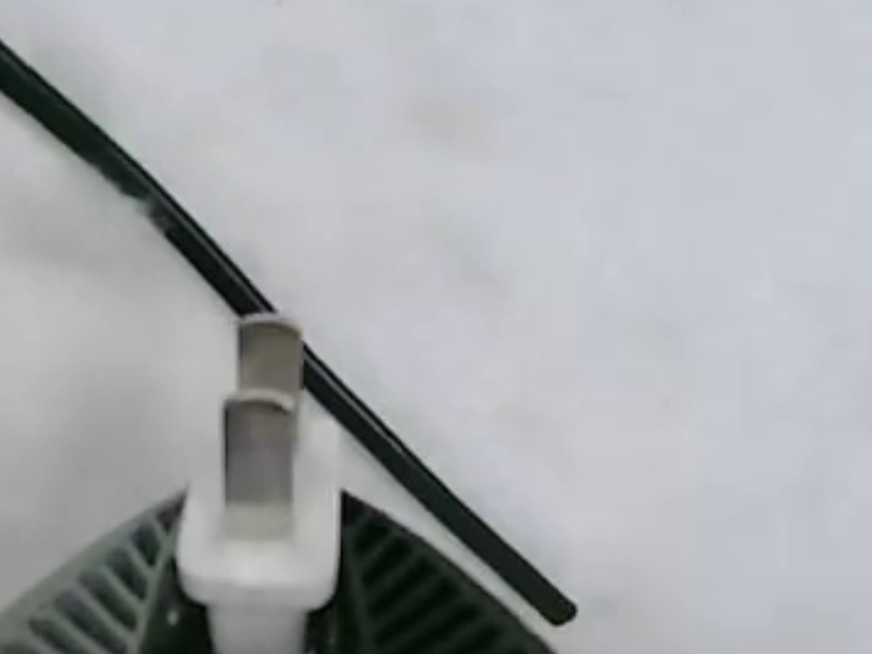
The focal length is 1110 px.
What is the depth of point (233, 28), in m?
0.129
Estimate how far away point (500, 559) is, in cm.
15.1
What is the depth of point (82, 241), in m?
0.140
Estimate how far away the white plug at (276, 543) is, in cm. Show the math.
True size ~ 1.7 cm
Edges: (180, 543), (339, 543)
Apparent size = 339 - 180 = 159 px
Distance from the camera = focal length * true size / apparent size = 1110 * 1.7 / 159 = 11.9 cm
